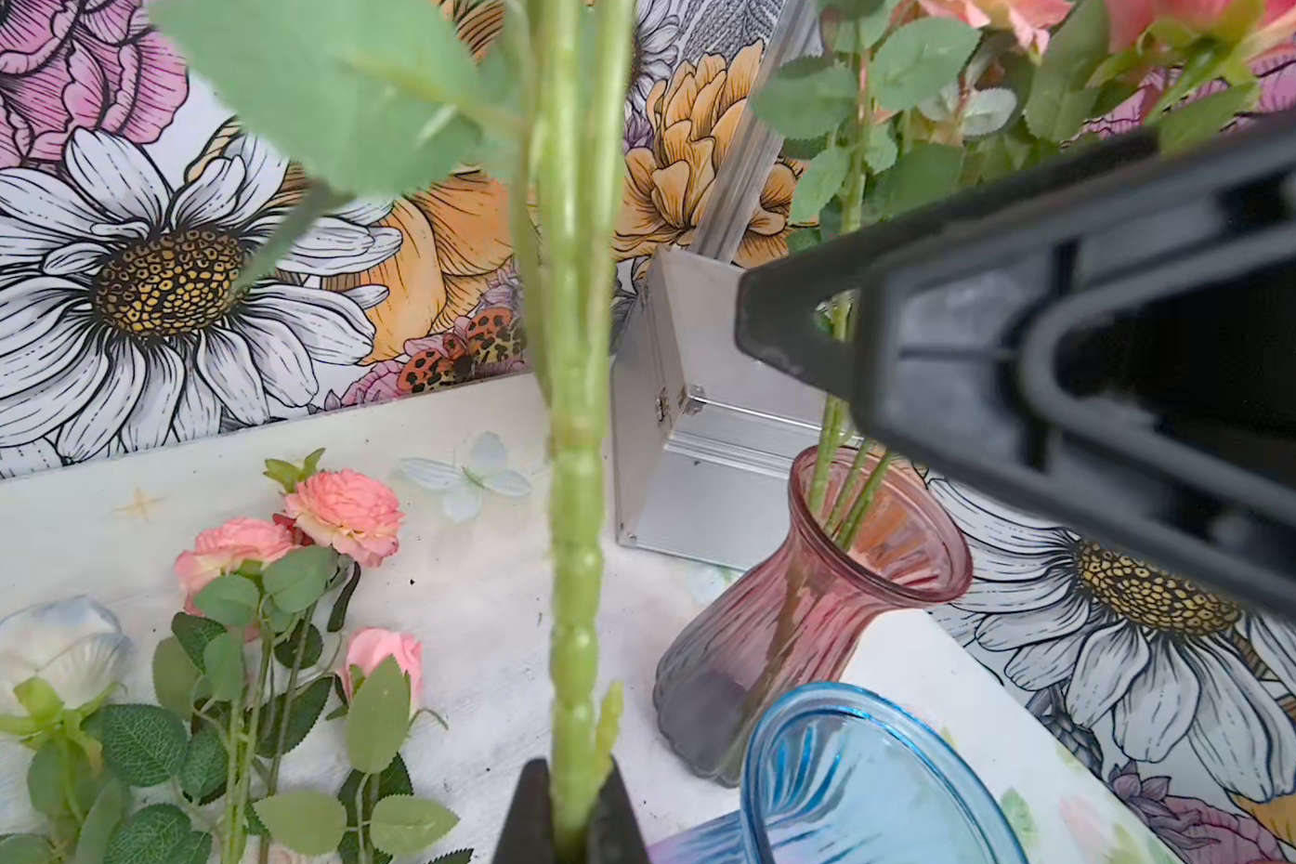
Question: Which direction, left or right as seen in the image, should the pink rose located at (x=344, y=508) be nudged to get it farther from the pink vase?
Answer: Left.

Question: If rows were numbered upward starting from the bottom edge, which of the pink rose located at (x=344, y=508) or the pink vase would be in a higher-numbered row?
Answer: The pink rose.

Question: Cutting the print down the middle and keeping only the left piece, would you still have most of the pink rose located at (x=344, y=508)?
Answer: Yes.

